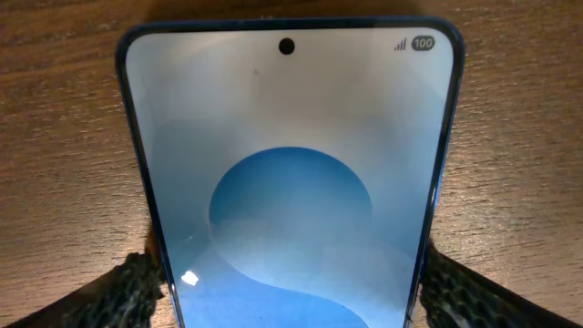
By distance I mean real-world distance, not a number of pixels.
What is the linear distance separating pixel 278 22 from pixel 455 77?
0.134ft

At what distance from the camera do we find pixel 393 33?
6.1 cm

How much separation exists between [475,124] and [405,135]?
0.03 meters

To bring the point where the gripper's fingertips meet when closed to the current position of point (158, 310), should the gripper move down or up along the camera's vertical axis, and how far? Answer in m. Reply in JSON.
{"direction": "down", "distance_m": 0.018}

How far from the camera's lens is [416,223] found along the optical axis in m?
0.08

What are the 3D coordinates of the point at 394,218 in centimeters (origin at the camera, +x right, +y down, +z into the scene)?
(2.7, 1.4, 7.9)

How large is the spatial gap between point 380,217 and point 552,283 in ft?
0.25

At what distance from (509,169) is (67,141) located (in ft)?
0.41

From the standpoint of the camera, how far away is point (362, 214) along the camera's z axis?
0.259 feet

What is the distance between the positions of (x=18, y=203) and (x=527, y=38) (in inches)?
5.82

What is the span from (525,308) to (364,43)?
6.4cm

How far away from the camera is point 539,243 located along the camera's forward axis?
0.10m

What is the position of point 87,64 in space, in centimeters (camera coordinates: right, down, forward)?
(-5.1, -2.5, 7.3)

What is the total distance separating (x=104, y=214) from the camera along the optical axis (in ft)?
0.30

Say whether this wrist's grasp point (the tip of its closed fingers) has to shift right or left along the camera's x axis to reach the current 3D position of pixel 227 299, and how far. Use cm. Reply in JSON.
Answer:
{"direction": "left", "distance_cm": 1.9}

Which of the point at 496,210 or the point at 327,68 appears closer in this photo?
the point at 327,68

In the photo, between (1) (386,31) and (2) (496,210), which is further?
(2) (496,210)

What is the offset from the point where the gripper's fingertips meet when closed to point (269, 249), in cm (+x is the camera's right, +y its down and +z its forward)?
(-0.6, -1.0, -1.2)

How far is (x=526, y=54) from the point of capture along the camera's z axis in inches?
2.85

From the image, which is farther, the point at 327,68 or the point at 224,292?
the point at 224,292

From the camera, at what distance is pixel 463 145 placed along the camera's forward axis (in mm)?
82

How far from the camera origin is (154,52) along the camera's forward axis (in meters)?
0.06

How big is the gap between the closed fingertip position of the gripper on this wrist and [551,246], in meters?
0.09

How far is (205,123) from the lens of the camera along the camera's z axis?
0.07 m

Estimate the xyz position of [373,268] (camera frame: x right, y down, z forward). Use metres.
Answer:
(0.024, 0.030, 0.086)
